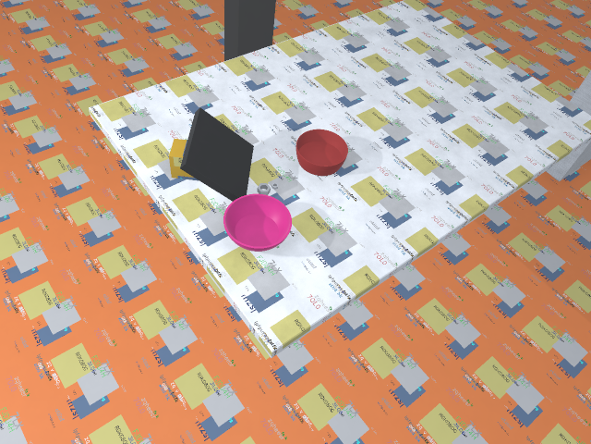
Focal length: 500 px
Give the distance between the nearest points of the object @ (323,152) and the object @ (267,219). 13.9 centimetres
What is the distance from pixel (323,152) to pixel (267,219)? 25.1 centimetres
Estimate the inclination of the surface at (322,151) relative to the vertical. 90°
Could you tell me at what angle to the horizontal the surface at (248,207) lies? 57°
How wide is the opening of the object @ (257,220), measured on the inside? 13.1 centimetres
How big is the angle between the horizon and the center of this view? 52°
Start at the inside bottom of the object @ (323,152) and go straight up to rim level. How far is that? 3.3 centimetres
